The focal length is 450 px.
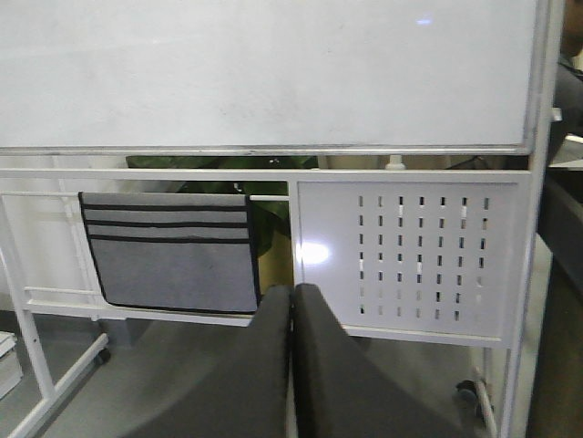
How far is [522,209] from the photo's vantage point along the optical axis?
2.734 ft

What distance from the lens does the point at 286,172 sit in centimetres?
89.7

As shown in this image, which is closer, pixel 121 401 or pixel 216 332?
pixel 121 401

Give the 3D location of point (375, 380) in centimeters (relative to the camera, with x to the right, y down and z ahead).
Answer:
(1.4, 2.9, 7.5)

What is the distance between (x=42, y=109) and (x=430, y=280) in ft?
2.932

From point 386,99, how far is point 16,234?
4.433 feet

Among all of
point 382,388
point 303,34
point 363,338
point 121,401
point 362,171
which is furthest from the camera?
point 363,338

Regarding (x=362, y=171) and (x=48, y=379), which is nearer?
(x=362, y=171)

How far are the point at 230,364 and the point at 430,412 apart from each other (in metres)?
0.034

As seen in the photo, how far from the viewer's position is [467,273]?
0.914 m

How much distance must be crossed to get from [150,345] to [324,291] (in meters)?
0.924

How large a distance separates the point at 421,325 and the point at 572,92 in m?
0.551

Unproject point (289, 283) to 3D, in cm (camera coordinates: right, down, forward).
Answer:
(-0.3, 28.7, 165.6)

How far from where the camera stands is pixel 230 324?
3.499 ft

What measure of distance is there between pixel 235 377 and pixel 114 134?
0.968 m

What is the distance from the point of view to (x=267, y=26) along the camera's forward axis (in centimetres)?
81.7

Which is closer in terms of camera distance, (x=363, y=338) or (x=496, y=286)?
(x=496, y=286)

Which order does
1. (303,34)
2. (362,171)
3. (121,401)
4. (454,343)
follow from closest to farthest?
(303,34), (362,171), (454,343), (121,401)

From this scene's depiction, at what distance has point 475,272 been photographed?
910 millimetres

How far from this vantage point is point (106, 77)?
91.1 cm

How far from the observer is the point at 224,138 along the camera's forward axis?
2.986 ft

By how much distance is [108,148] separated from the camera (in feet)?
3.179

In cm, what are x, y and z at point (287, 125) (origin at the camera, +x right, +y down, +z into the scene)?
(-0.5, -15.5, 87.5)
